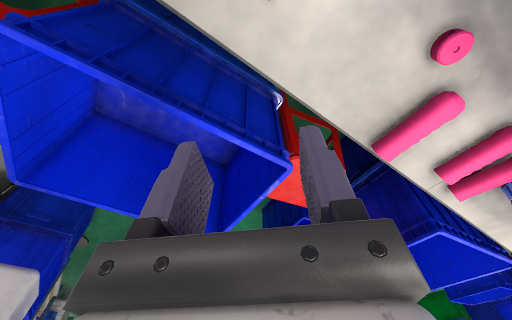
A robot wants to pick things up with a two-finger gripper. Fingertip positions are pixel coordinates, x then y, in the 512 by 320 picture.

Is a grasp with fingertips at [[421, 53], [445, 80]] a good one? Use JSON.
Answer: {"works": false, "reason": "slips"}

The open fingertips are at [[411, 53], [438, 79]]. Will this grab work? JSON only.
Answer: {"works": false, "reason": "slips"}

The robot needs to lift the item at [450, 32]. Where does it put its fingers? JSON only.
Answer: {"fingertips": [[428, 68], [470, 19]]}

